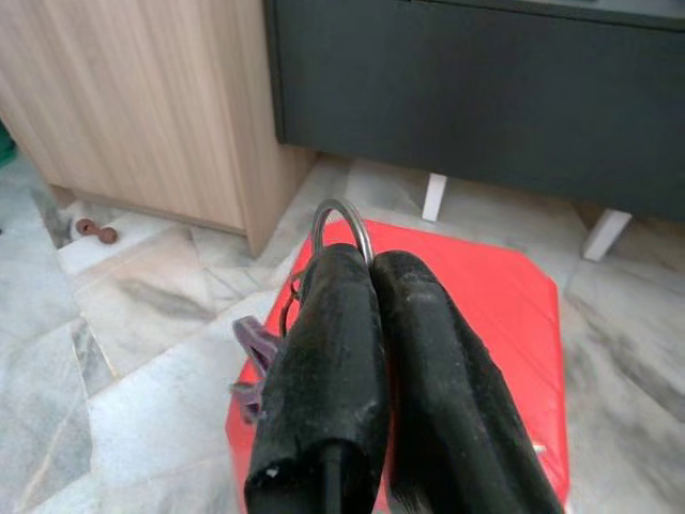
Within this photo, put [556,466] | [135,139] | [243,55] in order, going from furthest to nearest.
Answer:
[135,139] > [243,55] > [556,466]

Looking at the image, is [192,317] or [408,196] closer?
[192,317]

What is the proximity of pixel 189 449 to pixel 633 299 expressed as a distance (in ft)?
3.217

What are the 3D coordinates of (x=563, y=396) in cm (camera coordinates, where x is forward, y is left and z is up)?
(34.6, -18.0, -11.7)

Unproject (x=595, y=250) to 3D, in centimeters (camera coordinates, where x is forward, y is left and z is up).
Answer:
(102.7, -61.1, 0.2)

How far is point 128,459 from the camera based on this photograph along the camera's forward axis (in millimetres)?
731

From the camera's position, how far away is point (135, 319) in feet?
3.011

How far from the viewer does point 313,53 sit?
2.631ft

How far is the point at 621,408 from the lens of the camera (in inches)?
31.98

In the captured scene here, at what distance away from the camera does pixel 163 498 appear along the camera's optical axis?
69.2 cm

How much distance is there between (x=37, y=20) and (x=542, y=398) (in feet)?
3.026

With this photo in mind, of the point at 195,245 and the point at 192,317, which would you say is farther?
the point at 195,245

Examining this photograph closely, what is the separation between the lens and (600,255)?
3.394 feet

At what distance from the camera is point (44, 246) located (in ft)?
3.449

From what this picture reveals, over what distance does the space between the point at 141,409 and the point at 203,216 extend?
0.423 metres

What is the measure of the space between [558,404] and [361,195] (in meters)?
0.904

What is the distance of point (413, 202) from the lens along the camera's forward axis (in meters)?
1.177
